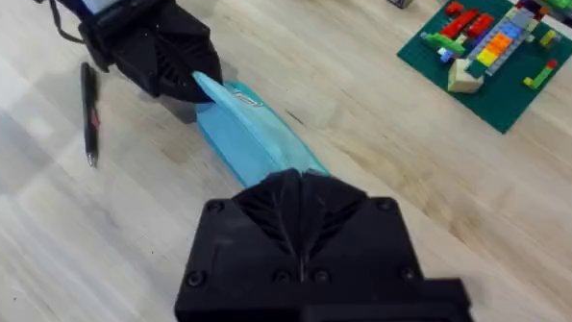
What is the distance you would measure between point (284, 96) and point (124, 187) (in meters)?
0.221

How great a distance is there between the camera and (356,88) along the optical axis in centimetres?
43.4

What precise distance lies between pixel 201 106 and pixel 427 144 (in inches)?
10.37

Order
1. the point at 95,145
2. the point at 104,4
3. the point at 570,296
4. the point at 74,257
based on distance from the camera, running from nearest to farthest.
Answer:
the point at 104,4, the point at 570,296, the point at 74,257, the point at 95,145

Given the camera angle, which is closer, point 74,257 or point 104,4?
point 104,4

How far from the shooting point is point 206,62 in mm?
365

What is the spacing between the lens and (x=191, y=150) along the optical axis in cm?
43.1

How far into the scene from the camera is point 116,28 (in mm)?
337

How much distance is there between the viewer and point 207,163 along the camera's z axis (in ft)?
1.392

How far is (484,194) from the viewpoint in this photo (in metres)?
0.386

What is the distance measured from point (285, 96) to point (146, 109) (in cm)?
17.7

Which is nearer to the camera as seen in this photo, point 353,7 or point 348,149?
point 348,149

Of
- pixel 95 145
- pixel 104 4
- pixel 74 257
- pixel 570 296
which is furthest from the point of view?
pixel 95 145

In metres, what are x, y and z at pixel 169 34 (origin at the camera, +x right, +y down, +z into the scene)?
(-0.117, -0.129, 0.356)

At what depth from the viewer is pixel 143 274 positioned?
1.300 ft

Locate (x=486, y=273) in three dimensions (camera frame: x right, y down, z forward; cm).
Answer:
(21.1, 11.8, 36.5)

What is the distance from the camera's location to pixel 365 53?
17.58 inches

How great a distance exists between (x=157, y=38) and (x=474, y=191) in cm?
37.6

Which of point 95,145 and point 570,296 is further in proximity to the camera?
point 95,145

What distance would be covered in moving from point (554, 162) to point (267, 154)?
0.329 metres

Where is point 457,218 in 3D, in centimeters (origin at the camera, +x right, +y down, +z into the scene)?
(18.8, 6.4, 38.2)

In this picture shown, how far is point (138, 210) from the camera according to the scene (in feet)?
1.365

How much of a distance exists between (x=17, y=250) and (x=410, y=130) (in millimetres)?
475
